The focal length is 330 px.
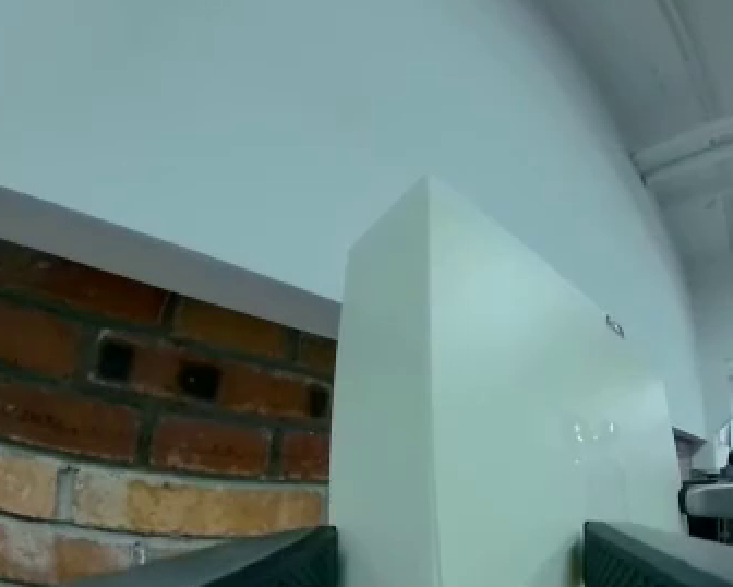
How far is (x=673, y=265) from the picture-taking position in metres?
1.56

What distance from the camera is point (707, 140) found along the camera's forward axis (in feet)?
3.59

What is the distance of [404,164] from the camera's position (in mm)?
314

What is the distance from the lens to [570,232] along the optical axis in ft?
1.70

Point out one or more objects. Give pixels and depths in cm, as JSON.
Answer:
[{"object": "folder", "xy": [476, 540], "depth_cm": 5.5}]

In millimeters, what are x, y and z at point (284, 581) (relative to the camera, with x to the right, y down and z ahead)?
(-22, 58, 55)

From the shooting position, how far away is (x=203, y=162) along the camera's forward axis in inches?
8.44

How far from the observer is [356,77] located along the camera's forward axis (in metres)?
0.31

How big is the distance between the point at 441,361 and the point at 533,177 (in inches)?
20.15

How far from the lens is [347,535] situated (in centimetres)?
7.4

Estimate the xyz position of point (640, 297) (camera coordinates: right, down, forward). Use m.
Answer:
(0.795, -0.026, 0.761)

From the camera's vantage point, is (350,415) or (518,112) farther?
(518,112)

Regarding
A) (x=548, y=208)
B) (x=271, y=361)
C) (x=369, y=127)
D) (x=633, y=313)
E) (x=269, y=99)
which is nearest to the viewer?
(x=269, y=99)

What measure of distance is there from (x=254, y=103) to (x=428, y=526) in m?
0.28

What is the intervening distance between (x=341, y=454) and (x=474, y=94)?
512 mm

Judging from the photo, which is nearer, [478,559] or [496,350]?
[478,559]

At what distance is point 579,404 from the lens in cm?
9.1

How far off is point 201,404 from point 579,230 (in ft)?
2.13
